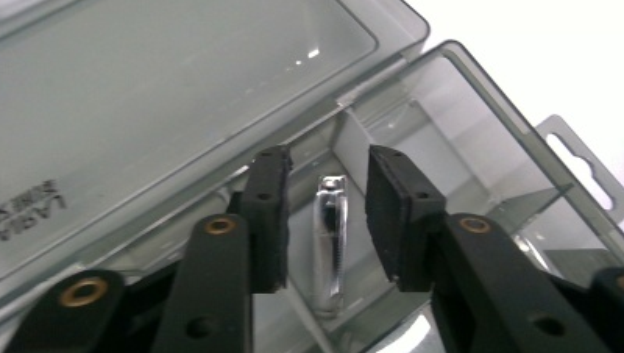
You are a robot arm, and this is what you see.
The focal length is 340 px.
* **point (86, 228) observed depth:** 13.2 cm.
* **depth of point (378, 266):** 14.2 cm.
* **front-most of point (581, 261), point (102, 2):** Point (581, 261).
* **est. distance point (471, 13) to point (86, 228):** 20.5 cm.
* **larger camera distance point (462, 224) or point (471, 13):** Point (471, 13).
* **measured depth of point (319, 175):** 14.9 cm.
* **Distance (point (102, 2), point (319, 175)):** 13.7 cm.
